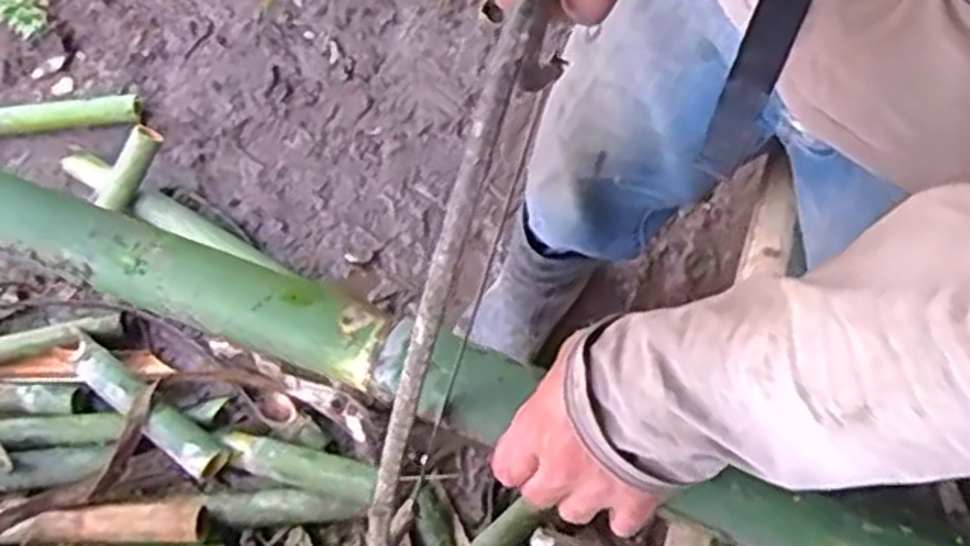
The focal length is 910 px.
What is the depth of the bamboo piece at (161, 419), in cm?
111.2
